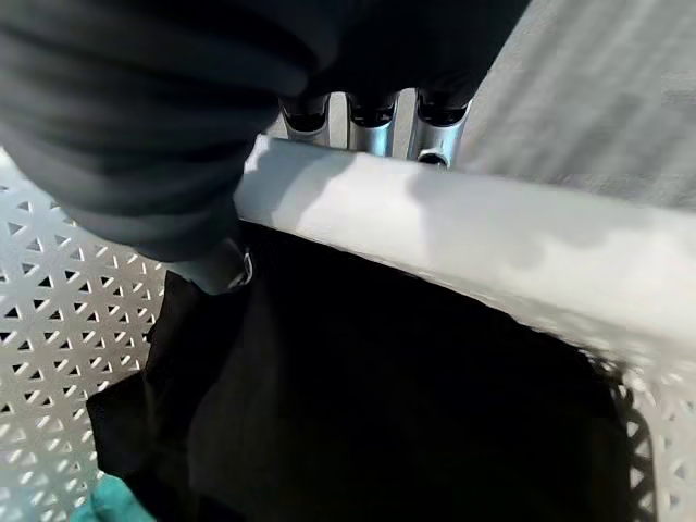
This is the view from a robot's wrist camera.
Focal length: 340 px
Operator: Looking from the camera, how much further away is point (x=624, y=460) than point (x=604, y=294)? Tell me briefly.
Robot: How much farther point (x=624, y=460) is than point (x=604, y=294) from the camera: 4.2 cm.
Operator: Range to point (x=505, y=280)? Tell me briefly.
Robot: The distance from the camera to point (x=505, y=280) is 8.2 cm.
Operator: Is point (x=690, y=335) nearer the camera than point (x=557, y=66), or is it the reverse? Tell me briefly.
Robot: Of point (x=690, y=335) and point (x=557, y=66), the one in front from the camera's view is point (x=690, y=335).
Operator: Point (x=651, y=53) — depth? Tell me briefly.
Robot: The camera is separated from point (x=651, y=53) by 50.1 cm.
